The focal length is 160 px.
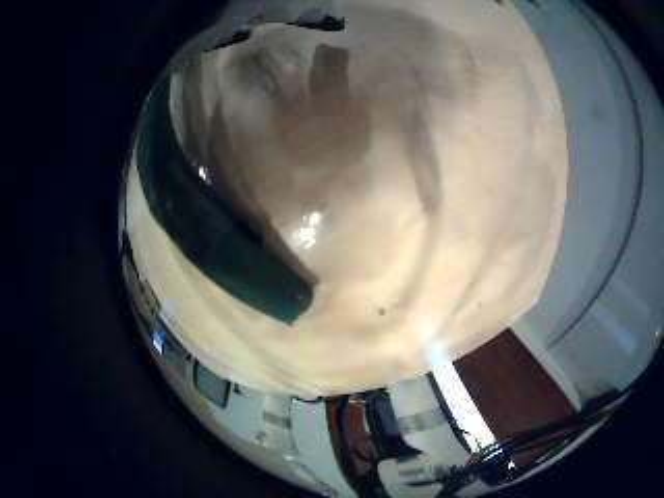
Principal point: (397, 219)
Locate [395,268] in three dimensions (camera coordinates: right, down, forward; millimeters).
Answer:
(-2, 31, 96)

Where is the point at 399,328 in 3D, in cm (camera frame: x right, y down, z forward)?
(0.0, 9.8, 12.1)

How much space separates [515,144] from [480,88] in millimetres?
46

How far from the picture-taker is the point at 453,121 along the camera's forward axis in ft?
0.236

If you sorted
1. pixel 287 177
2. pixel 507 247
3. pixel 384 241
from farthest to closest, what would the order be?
pixel 507 247
pixel 384 241
pixel 287 177

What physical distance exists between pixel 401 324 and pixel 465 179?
12.6 cm

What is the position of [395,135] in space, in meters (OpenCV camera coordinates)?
(-0.002, -0.040, 0.069)

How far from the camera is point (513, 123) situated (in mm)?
80

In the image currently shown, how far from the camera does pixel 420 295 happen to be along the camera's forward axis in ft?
0.362

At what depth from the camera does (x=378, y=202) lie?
0.078 m

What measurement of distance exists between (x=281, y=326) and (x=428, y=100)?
0.626ft

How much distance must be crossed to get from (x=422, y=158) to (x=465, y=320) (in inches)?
6.75

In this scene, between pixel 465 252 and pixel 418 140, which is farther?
pixel 465 252

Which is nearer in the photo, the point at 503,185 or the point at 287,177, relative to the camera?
the point at 287,177

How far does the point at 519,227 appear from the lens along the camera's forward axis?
0.376 feet

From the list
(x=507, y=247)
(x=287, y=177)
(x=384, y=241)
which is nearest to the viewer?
(x=287, y=177)

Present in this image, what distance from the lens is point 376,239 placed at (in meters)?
0.086

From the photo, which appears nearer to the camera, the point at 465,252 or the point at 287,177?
the point at 287,177

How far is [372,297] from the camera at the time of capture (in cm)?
10.0

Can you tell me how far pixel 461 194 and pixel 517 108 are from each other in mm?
79

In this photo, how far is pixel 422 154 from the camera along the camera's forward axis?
0.075m

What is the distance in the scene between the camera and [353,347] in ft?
0.392

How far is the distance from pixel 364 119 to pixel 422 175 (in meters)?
0.040
